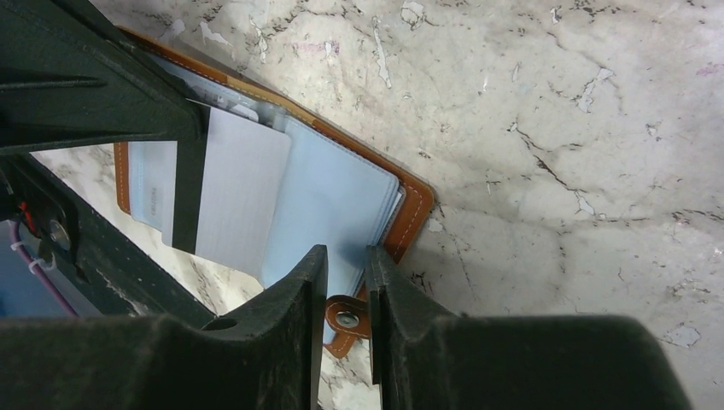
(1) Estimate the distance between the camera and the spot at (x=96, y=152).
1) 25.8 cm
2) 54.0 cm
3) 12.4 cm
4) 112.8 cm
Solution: 1
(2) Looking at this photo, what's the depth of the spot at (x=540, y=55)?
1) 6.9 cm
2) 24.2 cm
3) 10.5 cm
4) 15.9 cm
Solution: 3
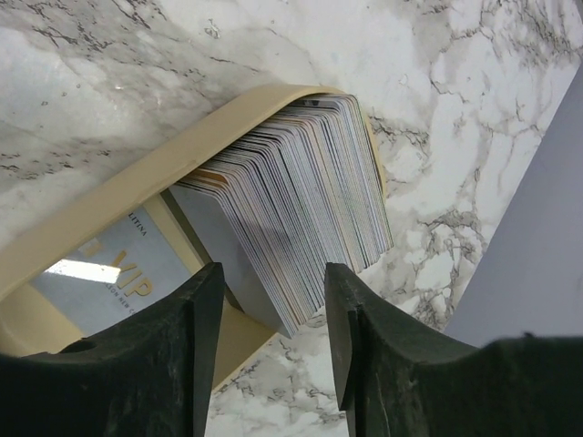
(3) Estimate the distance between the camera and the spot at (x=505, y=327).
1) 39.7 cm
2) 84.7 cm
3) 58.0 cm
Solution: 1
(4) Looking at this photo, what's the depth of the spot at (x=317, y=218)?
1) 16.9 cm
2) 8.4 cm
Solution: 1
